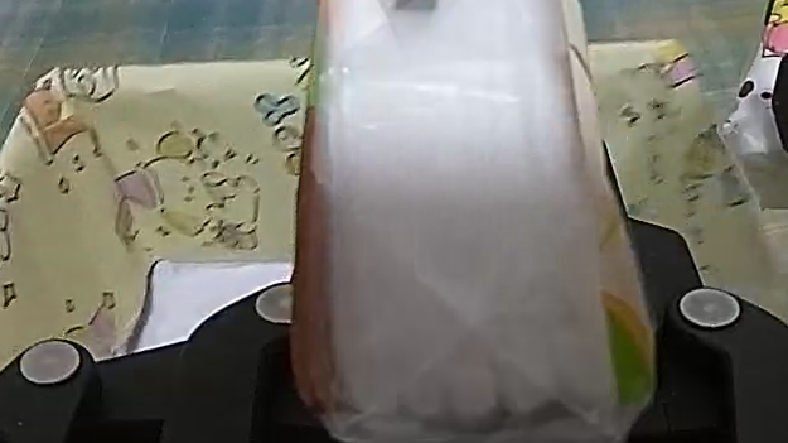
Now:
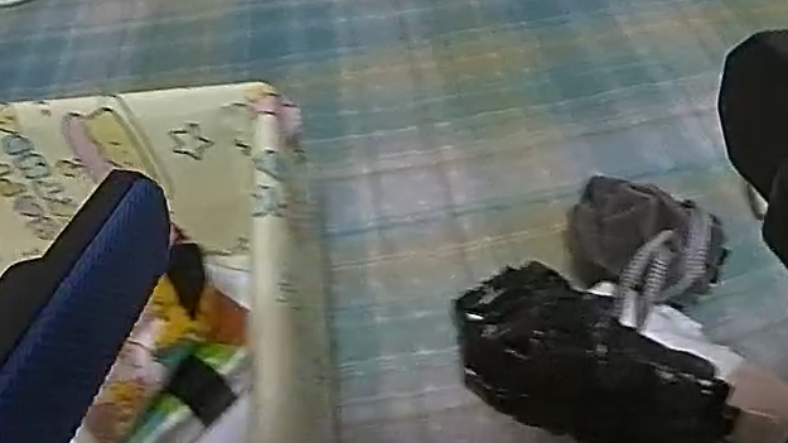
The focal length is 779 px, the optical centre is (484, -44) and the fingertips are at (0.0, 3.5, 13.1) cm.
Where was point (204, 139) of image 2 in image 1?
[637, 108]
